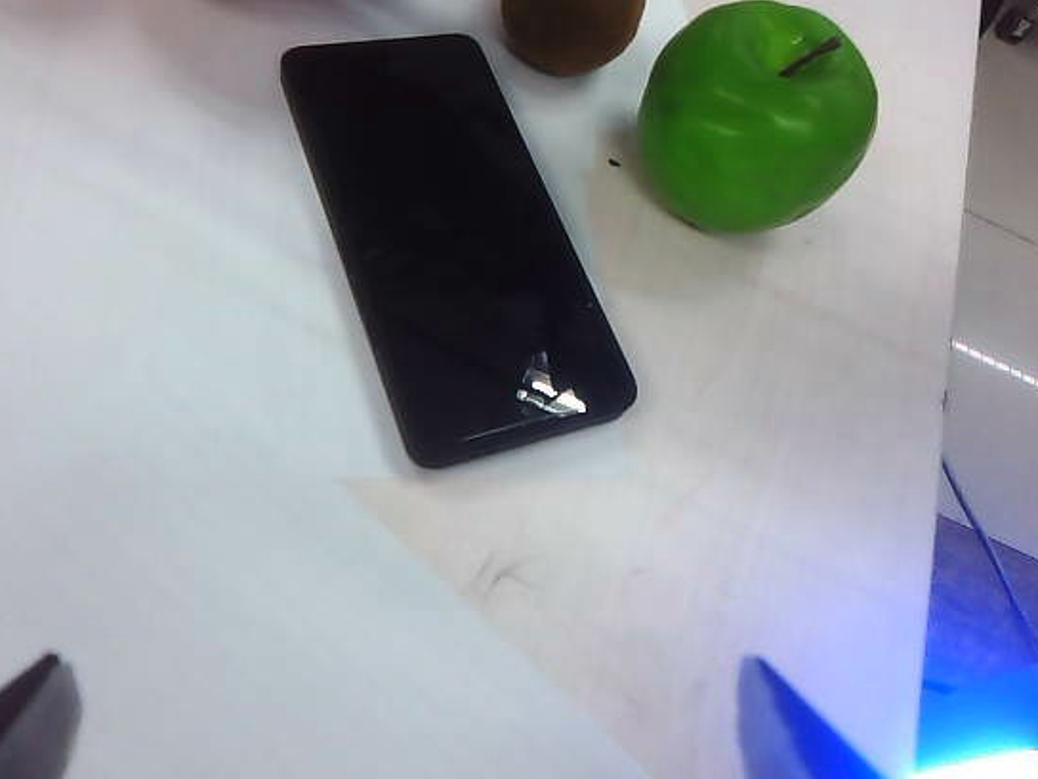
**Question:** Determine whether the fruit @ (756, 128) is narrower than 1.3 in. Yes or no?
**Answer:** No

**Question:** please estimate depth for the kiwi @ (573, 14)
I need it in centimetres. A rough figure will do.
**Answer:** Estimated at 33 cm.

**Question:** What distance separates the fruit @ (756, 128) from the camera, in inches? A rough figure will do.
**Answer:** The depth is 11 in.

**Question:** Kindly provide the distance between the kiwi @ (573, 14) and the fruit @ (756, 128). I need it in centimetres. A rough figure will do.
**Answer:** Just about 9 cm.

